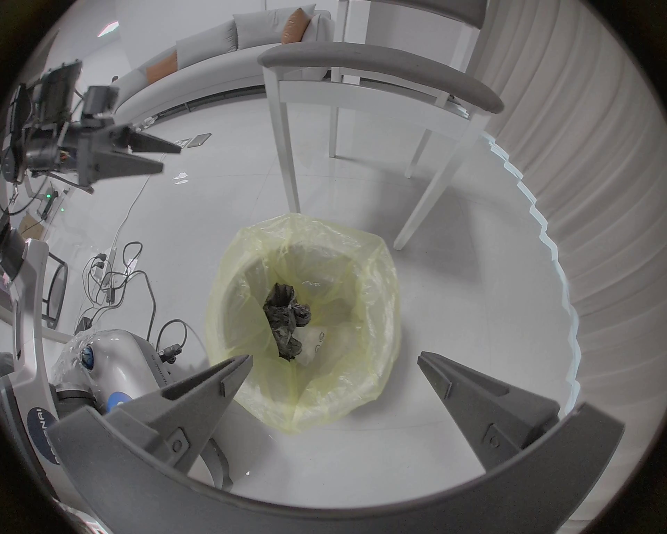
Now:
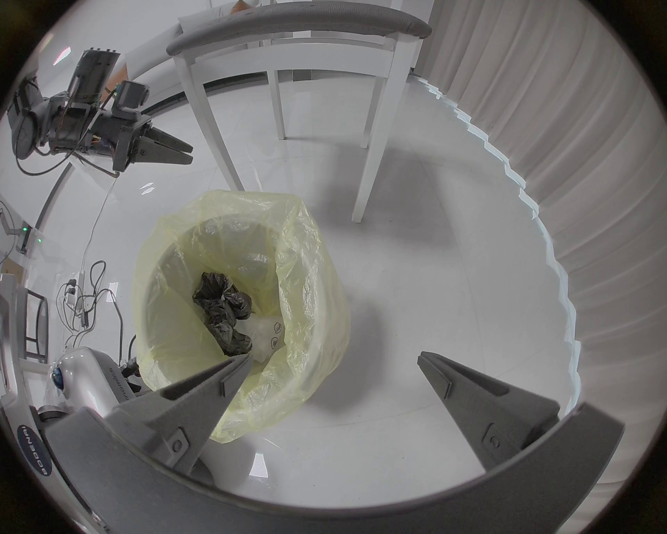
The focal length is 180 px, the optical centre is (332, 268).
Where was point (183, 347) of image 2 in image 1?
[257, 349]
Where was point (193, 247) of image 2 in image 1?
[277, 262]
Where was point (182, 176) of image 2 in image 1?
[231, 176]
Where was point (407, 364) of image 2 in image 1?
[426, 383]
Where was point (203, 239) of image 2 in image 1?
[287, 256]
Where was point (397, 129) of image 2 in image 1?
[437, 161]
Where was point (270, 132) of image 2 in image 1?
[320, 148]
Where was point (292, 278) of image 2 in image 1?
[376, 306]
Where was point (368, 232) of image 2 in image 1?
[406, 260]
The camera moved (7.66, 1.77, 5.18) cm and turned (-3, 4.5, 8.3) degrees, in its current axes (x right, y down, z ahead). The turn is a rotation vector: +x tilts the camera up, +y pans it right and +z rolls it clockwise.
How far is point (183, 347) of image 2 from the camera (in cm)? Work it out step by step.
Match in image 1: (257, 349)
Lens distortion: too large to triangulate
Estimated depth ≈ 16.8 cm
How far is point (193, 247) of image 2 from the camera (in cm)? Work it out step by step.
Match in image 1: (277, 262)
Lens distortion: too large to triangulate
Estimated depth ≈ 19.5 cm
